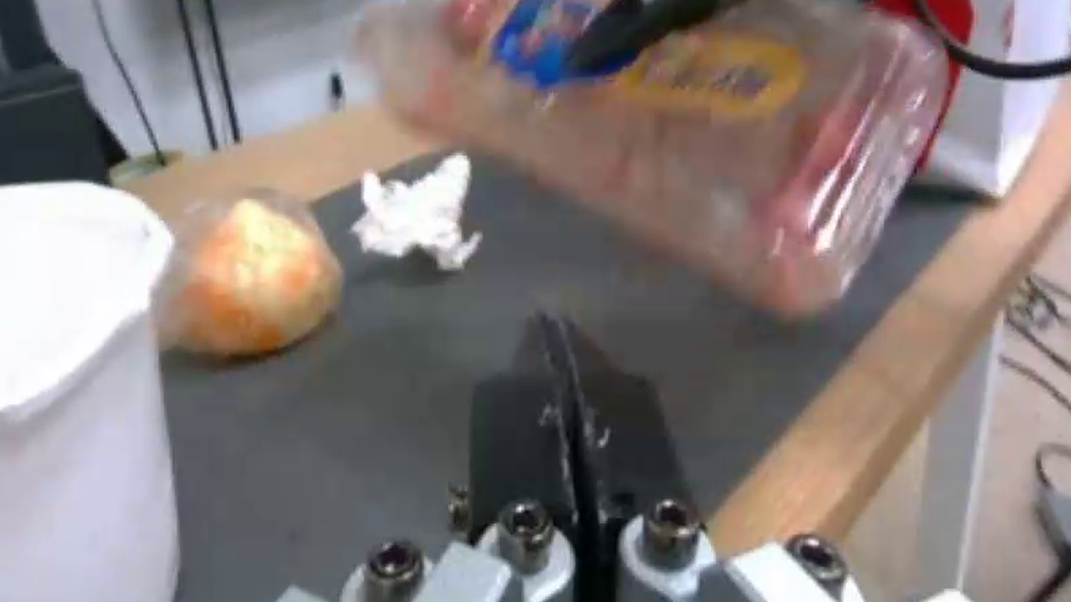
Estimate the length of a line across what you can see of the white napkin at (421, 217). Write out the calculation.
Actual size ≈ 6.7 cm
Edges: (352, 228), (462, 211)
Size in the image = √((462 − 352)² + (228 − 211)²) = 111 px
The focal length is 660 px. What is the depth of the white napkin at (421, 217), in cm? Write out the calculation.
Distance = focal length × actual size ÷ size in the image = 660 × 6.7 ÷ 111 = 39.8 cm
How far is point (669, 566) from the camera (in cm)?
8.9
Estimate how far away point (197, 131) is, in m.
2.745
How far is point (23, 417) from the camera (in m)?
0.133
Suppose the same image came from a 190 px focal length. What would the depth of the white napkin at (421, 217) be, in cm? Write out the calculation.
Distance = focal length × actual size ÷ size in the image = 190 × 6.7 ÷ 111 = 11.5 cm
